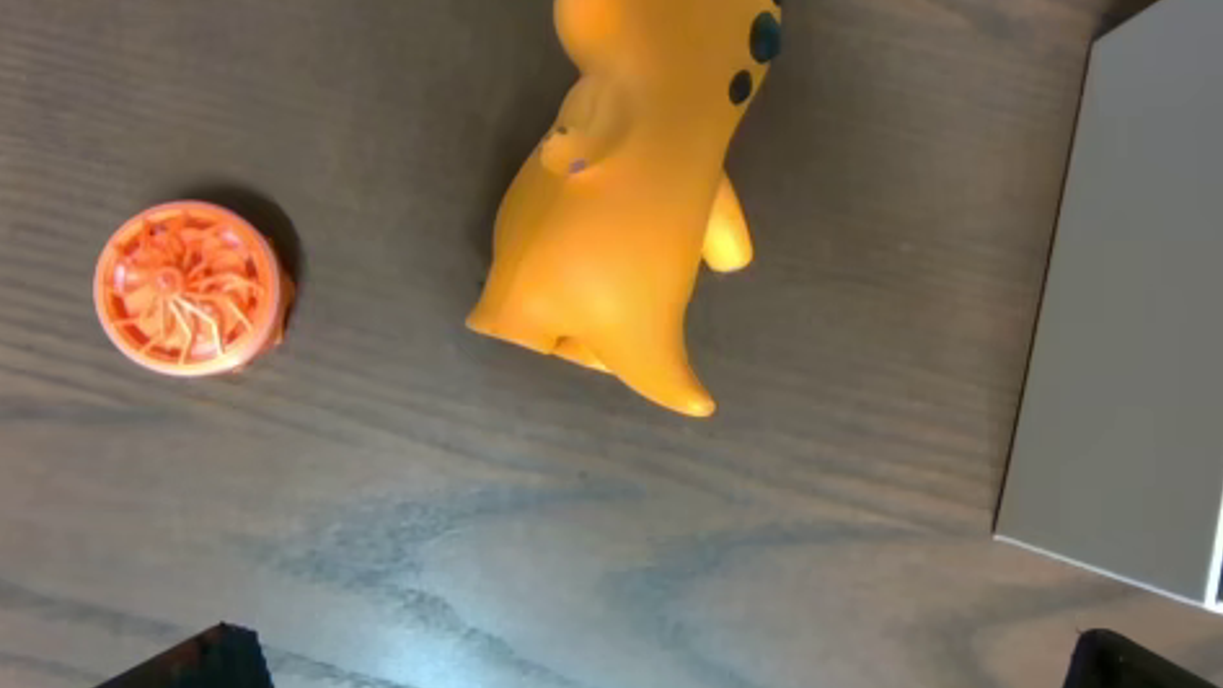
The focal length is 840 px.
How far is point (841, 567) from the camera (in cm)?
29.5
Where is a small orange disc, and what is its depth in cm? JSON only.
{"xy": [190, 275], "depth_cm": 24.5}
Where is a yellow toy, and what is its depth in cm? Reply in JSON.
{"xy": [621, 205], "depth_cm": 22.0}
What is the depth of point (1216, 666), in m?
0.31
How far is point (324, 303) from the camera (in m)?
0.27
